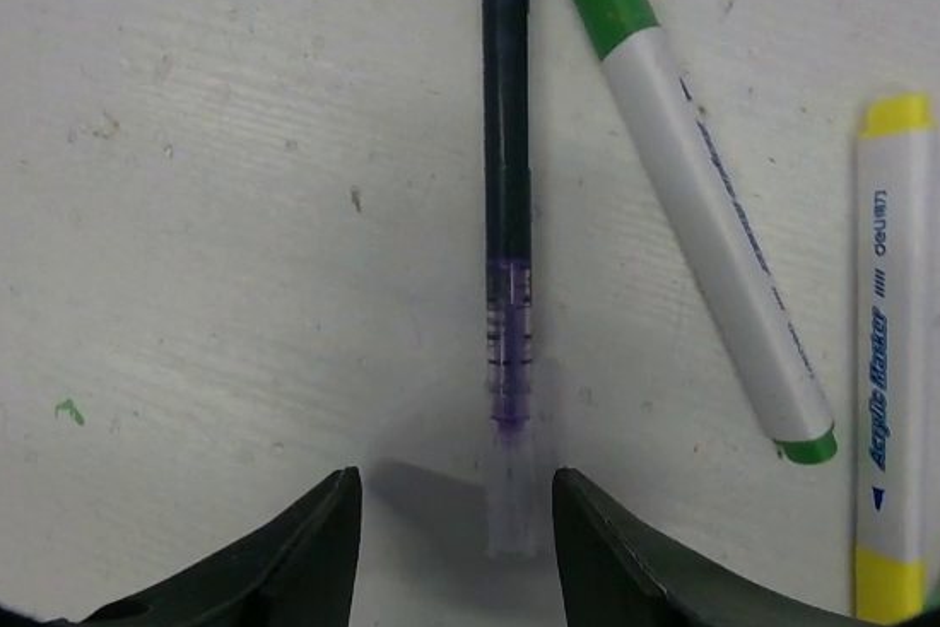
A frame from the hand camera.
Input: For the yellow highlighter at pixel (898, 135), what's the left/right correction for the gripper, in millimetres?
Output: right 83 millimetres
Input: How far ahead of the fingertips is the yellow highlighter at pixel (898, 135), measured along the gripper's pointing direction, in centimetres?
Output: 3.1 centimetres
